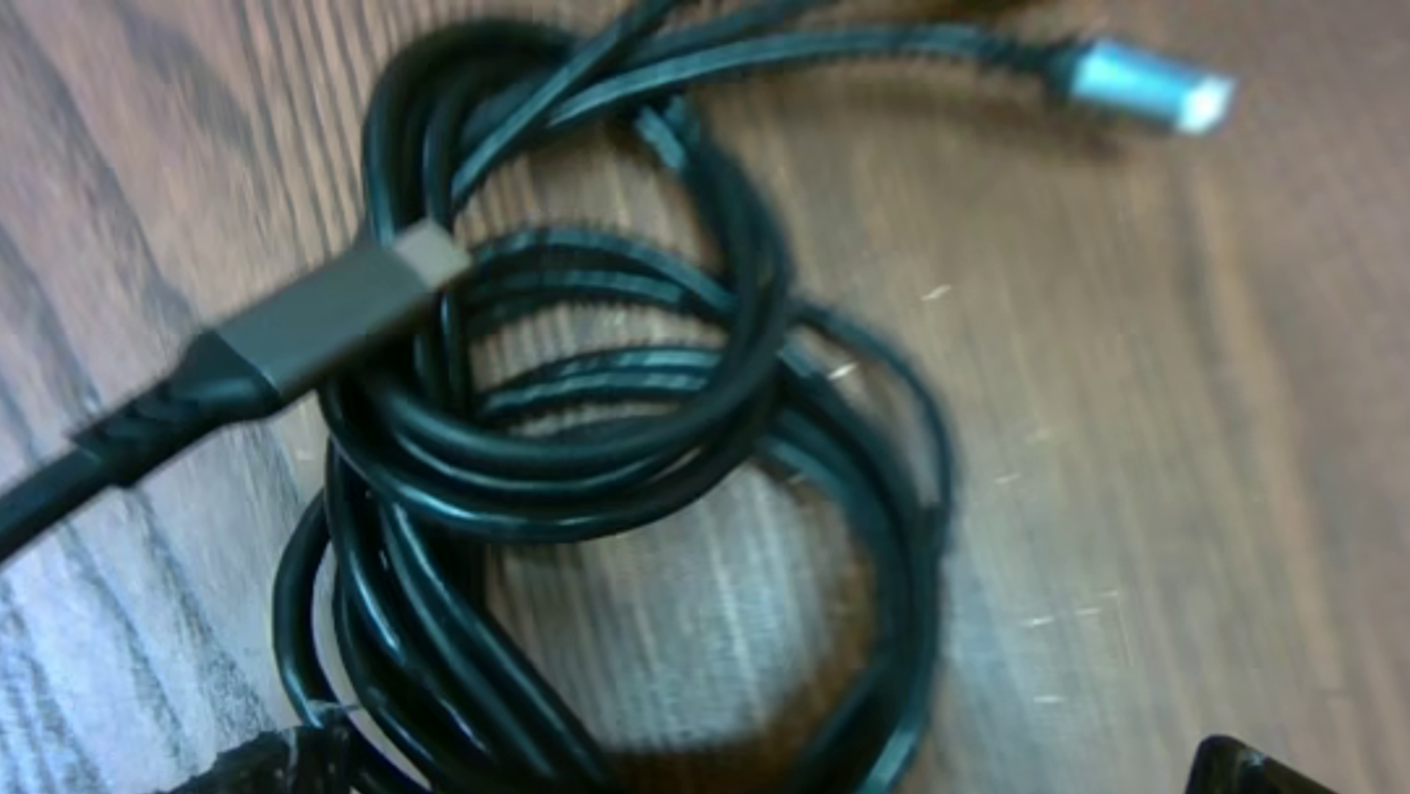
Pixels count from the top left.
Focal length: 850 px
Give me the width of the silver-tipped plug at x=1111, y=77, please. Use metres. ~0.011 metres
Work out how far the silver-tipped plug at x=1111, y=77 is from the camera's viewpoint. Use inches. ~5.7 inches
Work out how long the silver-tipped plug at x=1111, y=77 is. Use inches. ~1.2 inches
